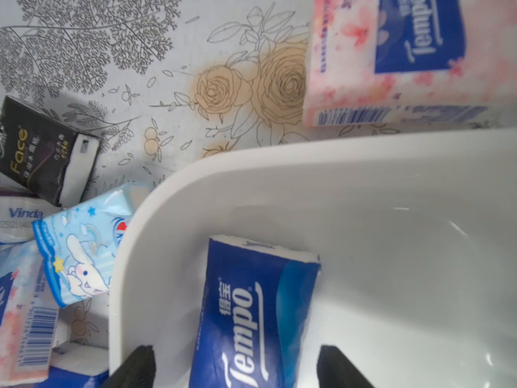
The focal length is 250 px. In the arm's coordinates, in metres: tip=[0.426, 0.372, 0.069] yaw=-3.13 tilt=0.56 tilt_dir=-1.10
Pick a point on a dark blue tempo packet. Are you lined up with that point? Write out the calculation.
Dark blue tempo packet: at (260, 278)
Where the gripper would land: (245, 344)
Offset right in the image ≈ 0.006 m
Offset up in the image ≈ 0.027 m
Image right, in the arm's axes = (cos(yaw), sin(yaw)) = (cos(-3.13), sin(-3.13)) = (-1.000, -0.012)
Image up, in the arm's axes = (-sin(yaw), cos(yaw)) = (0.012, -1.000)
Move = offset right × image right + offset up × image up = 0.006 × (-1.000, -0.012) + 0.027 × (0.012, -1.000) = (-0.006, -0.027) m
New position = tip + move = (0.426, 0.372) + (-0.006, -0.027) = (0.420, 0.345) m
Length of the move = √((-0.006)² + (-0.027)²) = 0.028 m
Lined up (within 0.02 m)? 0.028 ≥ 0.02, so no
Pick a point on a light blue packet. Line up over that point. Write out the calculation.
Light blue packet: at (78, 235)
Where the gripper would land: (245, 344)
Offset right in the image ≈ -0.096 m
Offset up in the image ≈ 0.043 m
Image right, in the arm's axes = (cos(yaw), sin(yaw)) = (cos(-3.13), sin(-3.13)) = (-1.000, -0.012)
Image up, in the arm's axes = (-sin(yaw), cos(yaw)) = (0.012, -1.000)
Move = offset right × image right + offset up × image up = -0.096 × (-1.000, -0.012) + 0.043 × (0.012, -1.000) = (0.097, -0.042) m
New position = tip + move = (0.426, 0.372) + (0.097, -0.042) = (0.523, 0.330) m
Length of the move = √(0.097² + (-0.042)²) = 0.106 m
Lined up already (within 0.02 m)? 0.106 ≥ 0.02, so no
